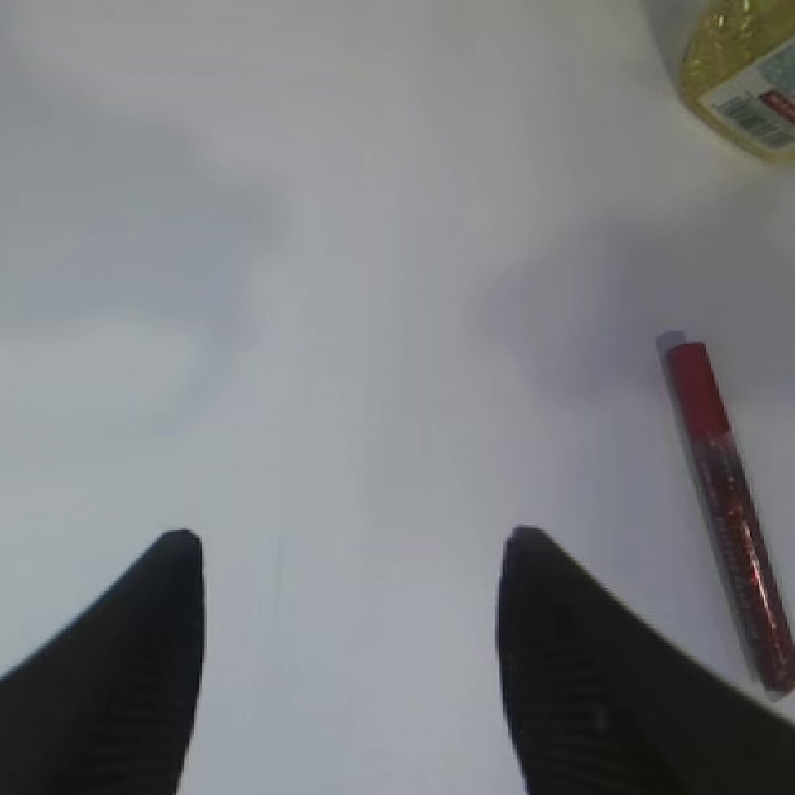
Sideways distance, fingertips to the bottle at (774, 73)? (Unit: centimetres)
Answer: right 13.1 cm
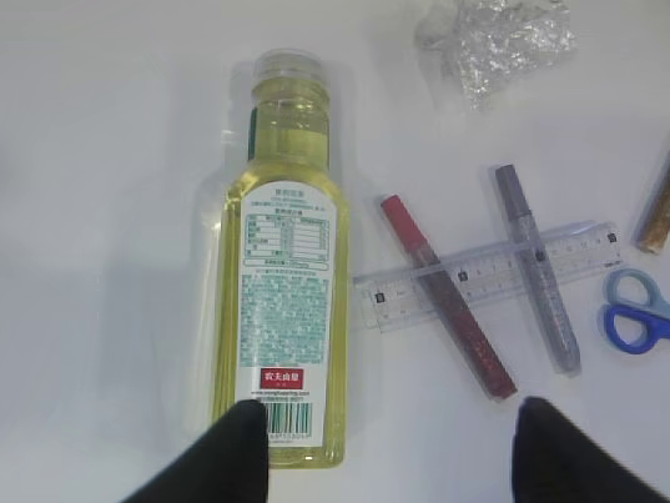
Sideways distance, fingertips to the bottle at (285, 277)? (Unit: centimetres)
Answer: left 4.6 cm
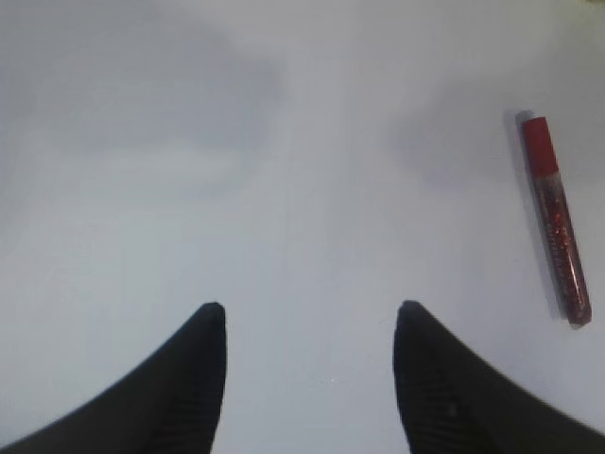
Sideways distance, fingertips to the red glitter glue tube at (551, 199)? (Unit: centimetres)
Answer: right 13.9 cm
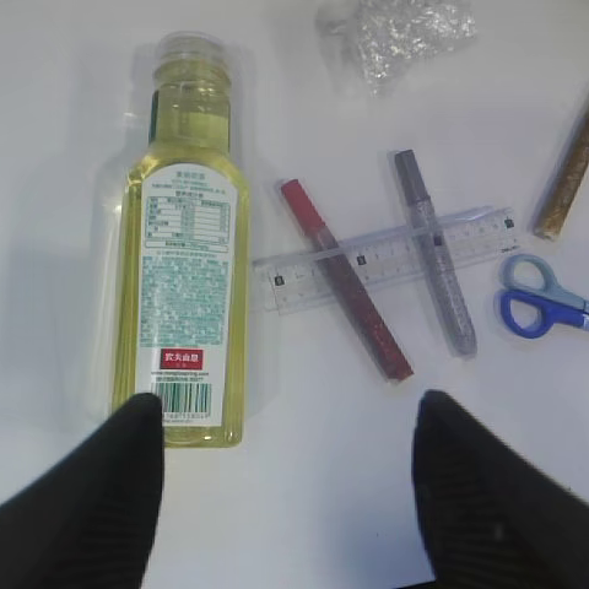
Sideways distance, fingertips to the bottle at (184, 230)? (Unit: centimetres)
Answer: left 4.6 cm
